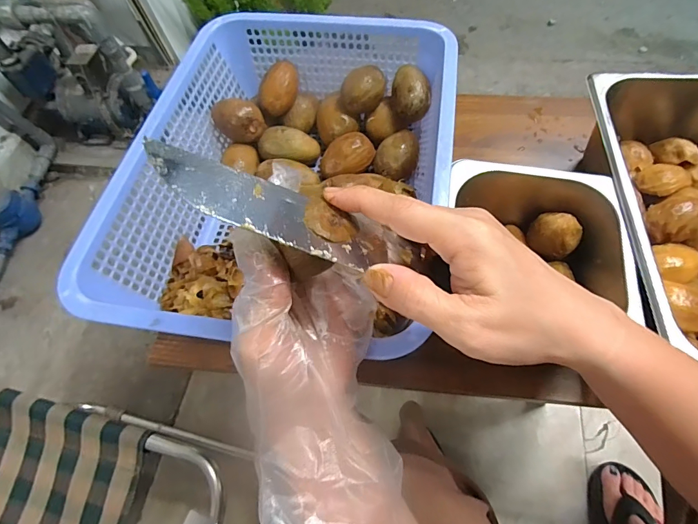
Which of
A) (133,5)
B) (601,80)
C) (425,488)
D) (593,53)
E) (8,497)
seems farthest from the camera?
(593,53)

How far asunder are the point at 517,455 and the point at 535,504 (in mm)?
80

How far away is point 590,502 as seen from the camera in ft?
2.23

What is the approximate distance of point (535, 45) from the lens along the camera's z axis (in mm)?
1583

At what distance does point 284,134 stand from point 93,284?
24.7cm

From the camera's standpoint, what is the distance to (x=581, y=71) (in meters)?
1.20

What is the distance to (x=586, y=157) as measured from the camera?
0.45 metres

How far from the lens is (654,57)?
1503mm

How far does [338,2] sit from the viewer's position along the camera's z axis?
1873 mm

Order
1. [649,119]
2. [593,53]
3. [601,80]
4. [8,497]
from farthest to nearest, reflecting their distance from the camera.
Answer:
[593,53] → [8,497] → [649,119] → [601,80]

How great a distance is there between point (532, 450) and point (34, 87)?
1.43 meters

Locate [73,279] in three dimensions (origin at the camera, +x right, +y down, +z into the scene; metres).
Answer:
(-0.209, 0.012, 0.320)

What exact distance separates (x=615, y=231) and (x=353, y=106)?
306 mm

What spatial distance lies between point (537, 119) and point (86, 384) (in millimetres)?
1029

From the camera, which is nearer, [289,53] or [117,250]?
[117,250]

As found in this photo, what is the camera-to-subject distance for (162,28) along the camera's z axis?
1261mm

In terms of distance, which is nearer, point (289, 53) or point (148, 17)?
point (289, 53)

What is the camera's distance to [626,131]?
0.46 m

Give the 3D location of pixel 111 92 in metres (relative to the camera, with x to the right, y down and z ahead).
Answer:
(-0.602, -0.438, 1.031)

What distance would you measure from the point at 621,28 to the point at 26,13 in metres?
2.17

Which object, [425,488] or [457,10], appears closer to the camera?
[425,488]

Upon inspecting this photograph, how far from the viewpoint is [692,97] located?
39.8 cm

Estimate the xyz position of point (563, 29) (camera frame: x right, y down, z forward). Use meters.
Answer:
(1.034, -1.120, 1.745)
